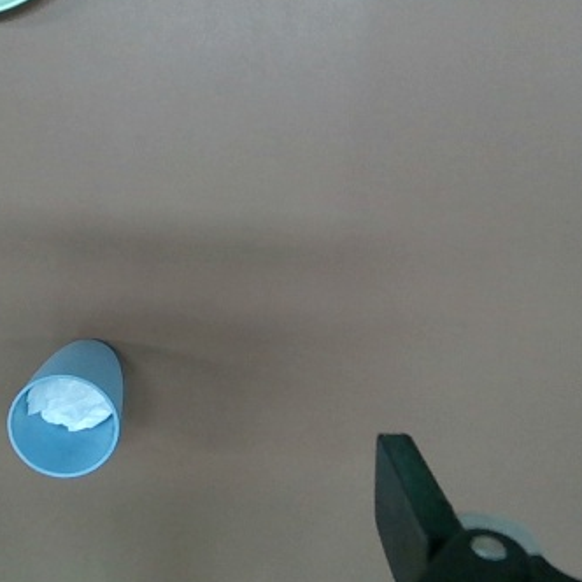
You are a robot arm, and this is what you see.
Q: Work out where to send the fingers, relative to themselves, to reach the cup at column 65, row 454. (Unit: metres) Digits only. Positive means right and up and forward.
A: [-0.107, -0.166, 0.333]
